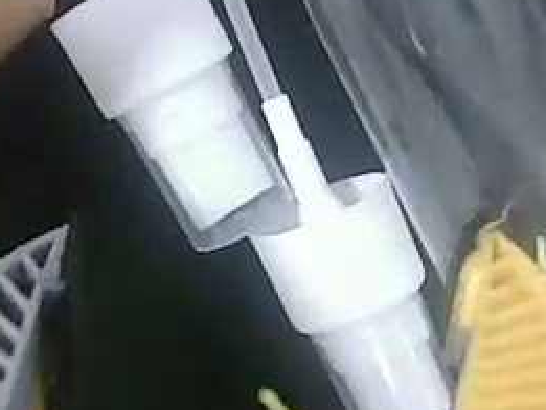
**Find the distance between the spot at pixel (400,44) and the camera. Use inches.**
about 6.0 in

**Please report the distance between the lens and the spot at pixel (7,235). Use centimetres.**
about 16.2 cm

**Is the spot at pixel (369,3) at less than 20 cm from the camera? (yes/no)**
yes

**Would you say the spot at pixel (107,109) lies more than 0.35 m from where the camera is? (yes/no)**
no

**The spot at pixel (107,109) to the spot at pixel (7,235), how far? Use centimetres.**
about 3.0 cm

